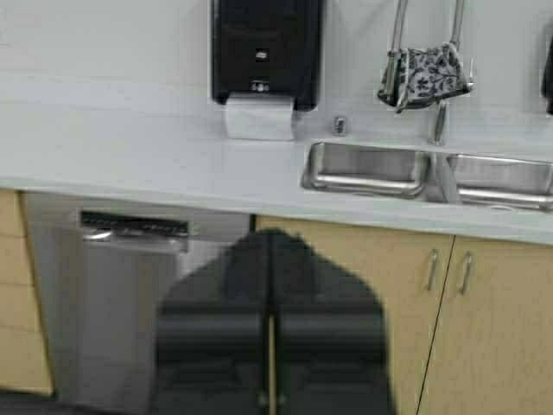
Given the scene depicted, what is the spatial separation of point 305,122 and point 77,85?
71.5cm

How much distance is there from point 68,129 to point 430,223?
103.3 cm

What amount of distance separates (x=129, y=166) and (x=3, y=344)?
665 mm

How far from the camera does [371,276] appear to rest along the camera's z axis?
1.301 metres

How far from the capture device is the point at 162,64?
5.566 feet

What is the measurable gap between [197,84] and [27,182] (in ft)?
1.975

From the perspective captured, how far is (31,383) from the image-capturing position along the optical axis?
1.642 metres

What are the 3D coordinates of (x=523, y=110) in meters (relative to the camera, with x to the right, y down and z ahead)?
(0.690, -0.316, 1.608)

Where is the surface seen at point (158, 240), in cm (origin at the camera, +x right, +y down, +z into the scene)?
(-27.8, 4.2, 133.7)

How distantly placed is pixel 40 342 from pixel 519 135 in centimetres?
146.2

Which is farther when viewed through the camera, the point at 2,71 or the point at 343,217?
the point at 2,71

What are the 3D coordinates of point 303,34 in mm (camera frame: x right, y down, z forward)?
(66, -478, 1452)

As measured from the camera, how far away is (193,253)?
1.339 metres

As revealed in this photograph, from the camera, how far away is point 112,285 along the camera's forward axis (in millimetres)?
1423

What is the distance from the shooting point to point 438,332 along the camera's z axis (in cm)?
133.4

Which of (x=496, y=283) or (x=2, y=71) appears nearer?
(x=496, y=283)

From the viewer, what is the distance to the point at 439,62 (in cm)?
148.7

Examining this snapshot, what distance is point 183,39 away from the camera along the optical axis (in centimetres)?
165.6

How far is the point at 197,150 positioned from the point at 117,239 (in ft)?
1.040

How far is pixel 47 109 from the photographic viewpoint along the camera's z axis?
1765 mm
